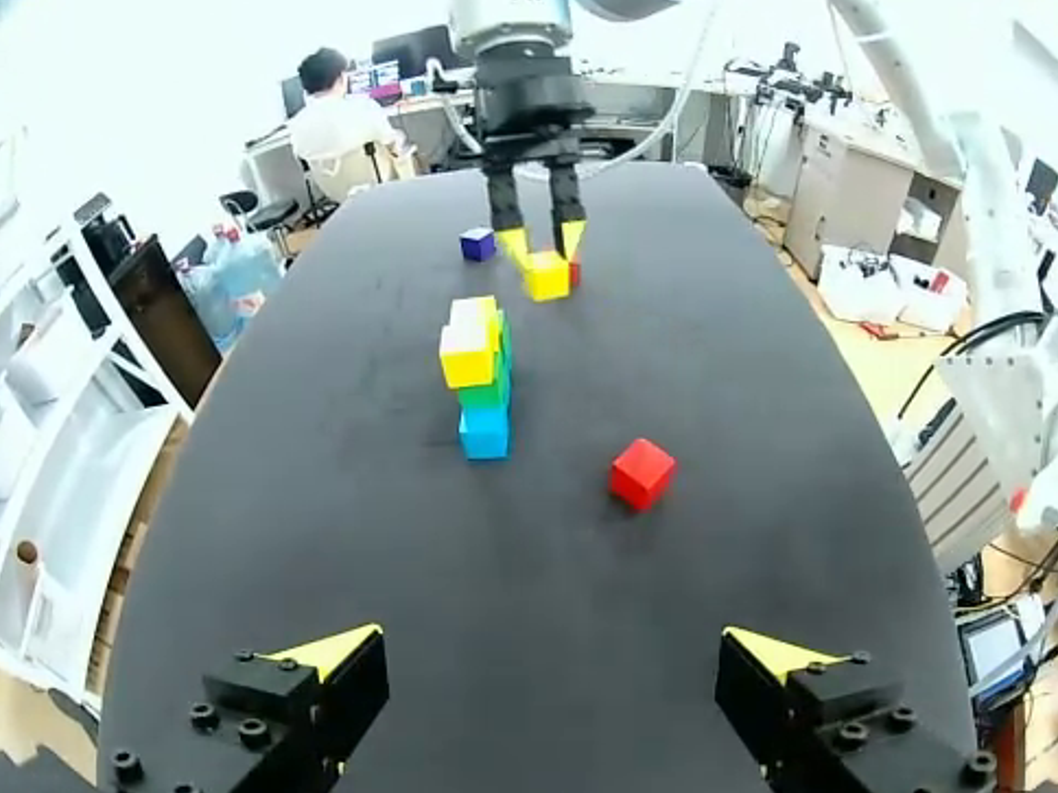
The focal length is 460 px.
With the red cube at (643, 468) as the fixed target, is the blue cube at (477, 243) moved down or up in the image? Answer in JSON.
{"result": "down"}
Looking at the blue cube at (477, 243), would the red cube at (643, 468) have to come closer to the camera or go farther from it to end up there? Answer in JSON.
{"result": "farther"}
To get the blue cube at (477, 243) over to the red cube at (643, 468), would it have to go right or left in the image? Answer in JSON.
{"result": "right"}
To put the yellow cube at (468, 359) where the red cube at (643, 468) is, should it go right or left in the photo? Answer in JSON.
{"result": "right"}
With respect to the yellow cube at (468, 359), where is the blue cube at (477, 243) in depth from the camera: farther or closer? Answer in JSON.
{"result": "farther"}
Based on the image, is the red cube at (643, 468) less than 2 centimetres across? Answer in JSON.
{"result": false}
